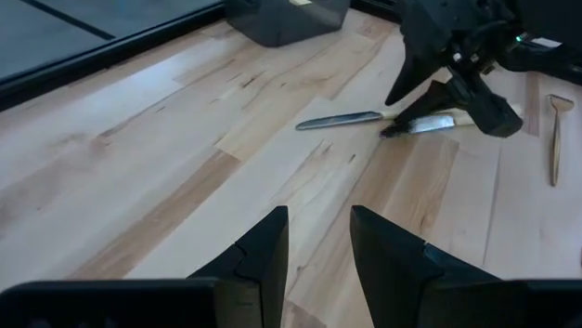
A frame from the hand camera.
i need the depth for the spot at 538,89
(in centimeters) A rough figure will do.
46
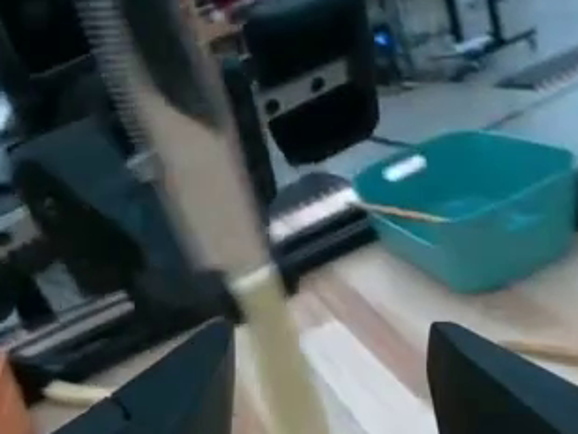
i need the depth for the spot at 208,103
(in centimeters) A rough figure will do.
11
